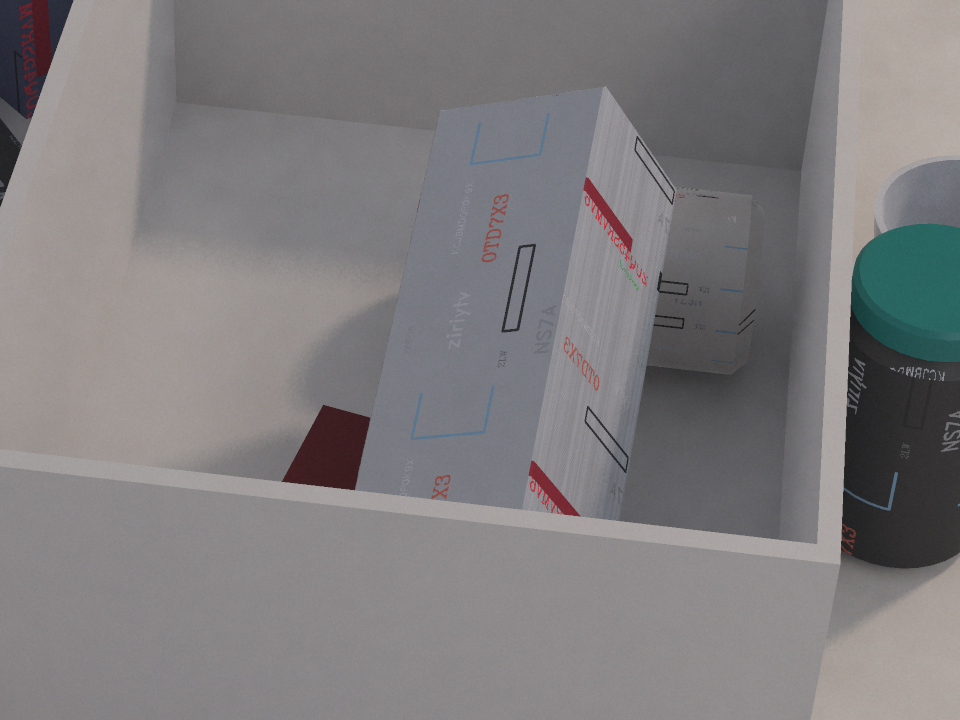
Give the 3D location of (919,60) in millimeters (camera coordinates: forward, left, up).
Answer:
(1421, -207, 141)

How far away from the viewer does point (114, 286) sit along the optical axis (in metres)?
1.263

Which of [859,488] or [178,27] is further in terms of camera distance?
[178,27]

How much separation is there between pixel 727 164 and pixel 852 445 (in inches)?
9.53

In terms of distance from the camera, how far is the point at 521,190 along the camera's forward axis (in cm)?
111.1

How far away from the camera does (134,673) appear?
40.73 inches

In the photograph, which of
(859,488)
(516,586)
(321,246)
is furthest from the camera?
(321,246)

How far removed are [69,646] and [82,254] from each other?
209mm

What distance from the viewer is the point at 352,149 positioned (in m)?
1.351

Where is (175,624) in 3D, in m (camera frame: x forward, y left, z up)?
(1.014, 0.103, -0.089)

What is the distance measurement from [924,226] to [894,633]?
15.8cm

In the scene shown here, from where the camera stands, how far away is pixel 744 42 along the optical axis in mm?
1309

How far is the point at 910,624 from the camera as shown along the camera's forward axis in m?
1.166

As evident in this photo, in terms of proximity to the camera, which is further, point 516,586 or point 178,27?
point 178,27

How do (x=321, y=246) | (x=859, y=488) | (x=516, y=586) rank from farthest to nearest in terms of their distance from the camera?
(x=321, y=246), (x=859, y=488), (x=516, y=586)

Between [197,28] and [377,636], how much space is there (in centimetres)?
41.9

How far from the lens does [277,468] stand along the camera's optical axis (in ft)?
3.958

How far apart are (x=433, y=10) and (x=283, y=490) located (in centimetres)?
40.1

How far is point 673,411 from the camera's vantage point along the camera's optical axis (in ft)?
4.069

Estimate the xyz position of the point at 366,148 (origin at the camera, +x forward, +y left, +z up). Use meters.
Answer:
(1.352, 0.051, 0.095)

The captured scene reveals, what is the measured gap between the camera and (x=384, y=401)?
1085 millimetres

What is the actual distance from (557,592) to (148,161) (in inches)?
15.98
